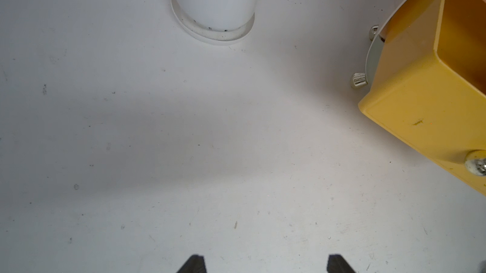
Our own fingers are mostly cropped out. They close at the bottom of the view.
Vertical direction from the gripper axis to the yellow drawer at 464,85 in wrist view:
up
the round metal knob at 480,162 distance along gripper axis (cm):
10
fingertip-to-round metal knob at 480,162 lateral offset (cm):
right 19
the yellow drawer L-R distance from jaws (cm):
right 15
